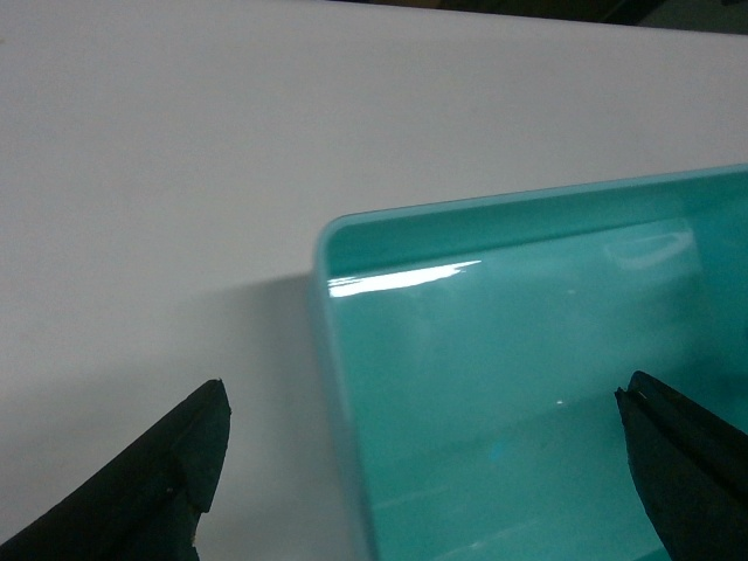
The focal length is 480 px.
the light turquoise bin L/R = right
gripper advance to level with the light turquoise bin (cm) = 17.2
